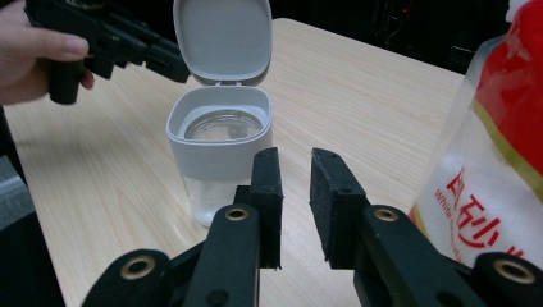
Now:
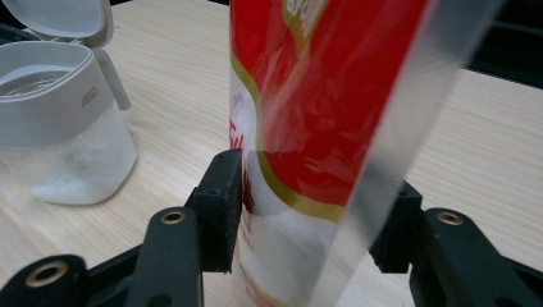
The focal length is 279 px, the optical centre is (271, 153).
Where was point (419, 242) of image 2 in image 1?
on the gripper
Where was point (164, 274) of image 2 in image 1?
on the gripper
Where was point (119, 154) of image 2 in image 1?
hidden
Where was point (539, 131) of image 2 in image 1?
out of view
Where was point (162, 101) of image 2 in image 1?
[295, 130]
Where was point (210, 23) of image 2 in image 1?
[327, 53]
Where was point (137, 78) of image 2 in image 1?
hidden
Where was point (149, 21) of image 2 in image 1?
hidden
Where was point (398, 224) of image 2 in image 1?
on the gripper
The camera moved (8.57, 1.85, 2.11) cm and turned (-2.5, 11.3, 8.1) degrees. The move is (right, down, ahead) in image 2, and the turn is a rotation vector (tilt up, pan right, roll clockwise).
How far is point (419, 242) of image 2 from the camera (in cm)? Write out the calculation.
Match in image 1: it moves with the camera, so can't triangulate
Depth by eye ≈ 7.3 cm
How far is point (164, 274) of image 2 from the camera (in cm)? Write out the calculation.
Match in image 1: it moves with the camera, so can't triangulate
Depth by eye ≈ 5.2 cm
